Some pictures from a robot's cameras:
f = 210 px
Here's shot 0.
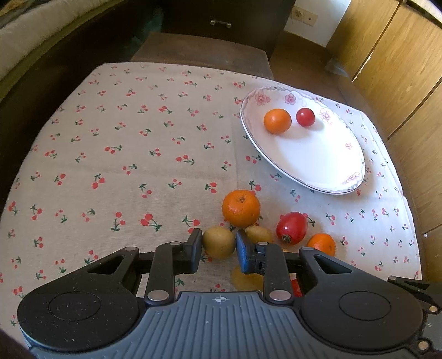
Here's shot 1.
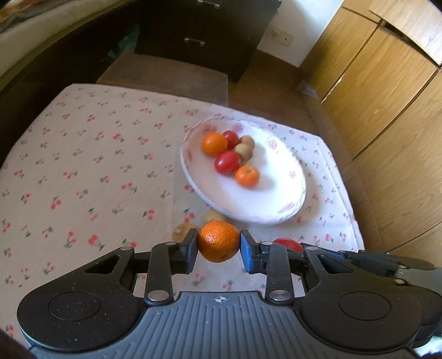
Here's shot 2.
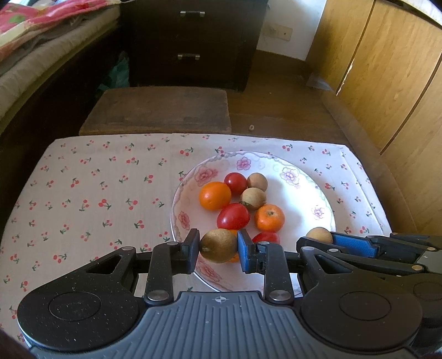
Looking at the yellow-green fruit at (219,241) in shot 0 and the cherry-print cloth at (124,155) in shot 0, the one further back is the cherry-print cloth.
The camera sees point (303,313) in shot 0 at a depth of 2.0 inches.
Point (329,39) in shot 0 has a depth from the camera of 38.9 inches.
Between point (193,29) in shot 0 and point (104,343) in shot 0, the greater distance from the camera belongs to point (193,29) in shot 0.
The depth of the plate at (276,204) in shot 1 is 11.0 inches.
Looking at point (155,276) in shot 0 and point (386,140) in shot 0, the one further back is point (386,140) in shot 0.
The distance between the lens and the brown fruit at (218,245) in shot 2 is 5.4 inches.
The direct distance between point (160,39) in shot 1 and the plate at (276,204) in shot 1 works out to 35.0 inches.
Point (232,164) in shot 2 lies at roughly 10.5 inches from the camera.
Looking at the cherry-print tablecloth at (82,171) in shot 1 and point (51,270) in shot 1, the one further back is the cherry-print tablecloth at (82,171) in shot 1.
